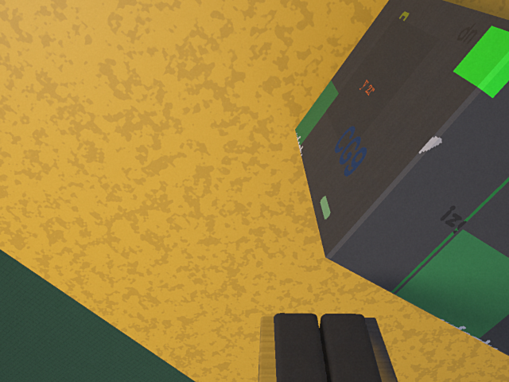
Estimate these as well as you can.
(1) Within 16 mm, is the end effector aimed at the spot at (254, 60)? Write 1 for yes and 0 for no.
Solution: 0
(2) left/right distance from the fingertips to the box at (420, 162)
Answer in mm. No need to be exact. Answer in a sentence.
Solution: It comes to 21 mm to the right.
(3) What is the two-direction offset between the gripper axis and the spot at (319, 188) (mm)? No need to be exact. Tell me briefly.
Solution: 5 mm to the right and 11 mm up, roughly.
